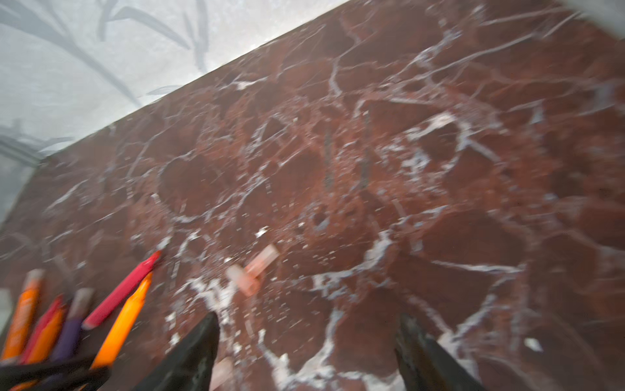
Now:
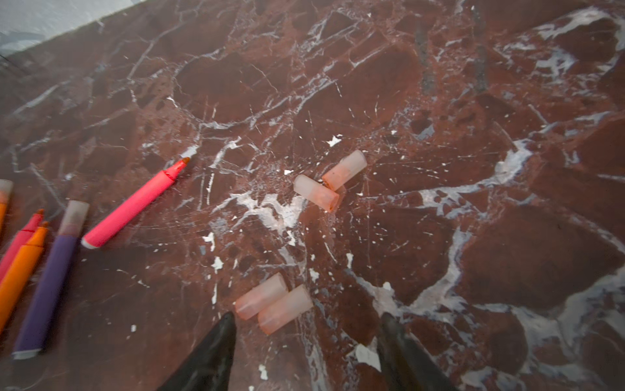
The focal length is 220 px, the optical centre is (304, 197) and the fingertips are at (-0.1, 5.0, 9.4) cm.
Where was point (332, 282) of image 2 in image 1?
[248, 354]
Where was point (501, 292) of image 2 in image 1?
[358, 361]
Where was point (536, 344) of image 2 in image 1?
out of view
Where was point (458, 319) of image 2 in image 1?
[328, 385]
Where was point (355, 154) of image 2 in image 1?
[268, 248]
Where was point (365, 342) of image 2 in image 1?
out of view
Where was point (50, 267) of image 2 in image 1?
[62, 345]
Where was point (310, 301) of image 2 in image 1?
[232, 371]
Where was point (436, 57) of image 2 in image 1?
[336, 157]
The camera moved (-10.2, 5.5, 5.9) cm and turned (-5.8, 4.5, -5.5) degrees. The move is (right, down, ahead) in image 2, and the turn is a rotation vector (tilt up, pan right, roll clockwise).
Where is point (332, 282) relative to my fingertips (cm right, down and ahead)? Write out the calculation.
Match in image 1: (248, 354)
Lens distortion: small
With the camera's turn undone = (248, 354) rotated by (5.8, -4.5, 5.5) degrees = (220, 319)
Disparity in x = 220 - 332 = -112 px
Pixels from centre = 220 - 304 = -84 px
Depth = (focal length × move right - pixels from centre × move ahead) / disparity = (220 × (-10.2) - (-84) × 5.9) / (-112) = (-2244 - (-495.6)) / (-112) = -1748.4 / (-112) = 15.6 cm
Right of the camera ≈ 2.0 cm
Down from the camera ≈ 5.6 cm
Offset = (right, down, depth) - fingertips = (2.0, 5.6, 15.6) - (-0.1, 5.0, 9.4) = (2.1, 0.6, 6.2) cm
Between the fingers? no
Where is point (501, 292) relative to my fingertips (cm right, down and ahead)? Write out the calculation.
Match in image 1: (358, 361)
Lens distortion: small
With the camera's turn undone = (358, 361) rotated by (5.8, -4.5, 5.5) degrees = (323, 330)
Disparity in x = 323 - 501 = -178 px
Pixels from centre = 323 - 304 = 19 px
Depth = (focal length × move right - pixels from centre × move ahead) / disparity = (220 × (-10.2) - 19 × 5.9) / (-178) = (-2244 - 112.1) / (-178) = -2356.1 / (-178) = 13.2 cm
Right of the camera ≈ 11.9 cm
Down from the camera ≈ 5.3 cm
Offset = (right, down, depth) - fingertips = (11.9, 5.3, 13.2) - (-0.1, 5.0, 9.4) = (12.0, 0.3, 3.8) cm
Between the fingers? no
